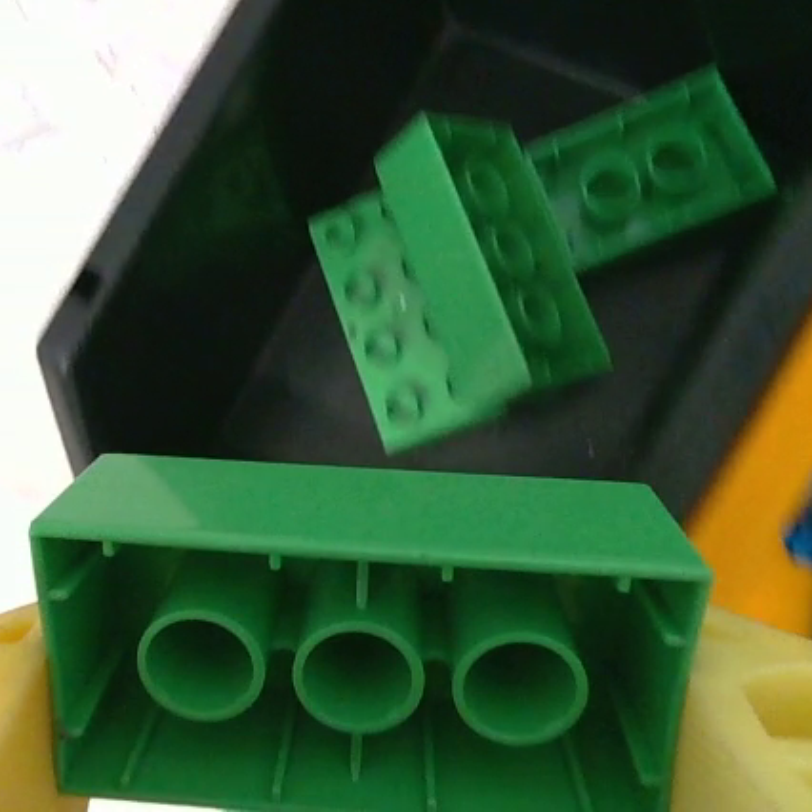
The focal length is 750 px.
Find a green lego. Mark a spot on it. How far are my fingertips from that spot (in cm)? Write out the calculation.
Where the fingertips would meet: pixel (353, 639), depth ≈ 9.3 cm
Green lego: pixel (281, 639), depth ≈ 7.9 cm
Forward = object depth - fingertip depth = 7.9 - 9.3 = -1.4 cm
Right of the fingertips ≈ -0.8 cm
Down from the fingertips ≈ -0.5 cm
Total distance = sqrt(forward^2 + right^2 + down^2) = sqrt((-1.4)^2 + (-0.8)^2 + (-0.5)^2) = 1.7 cm
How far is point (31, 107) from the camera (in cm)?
26.0
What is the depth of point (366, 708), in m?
0.076
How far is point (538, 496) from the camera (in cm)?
8.0
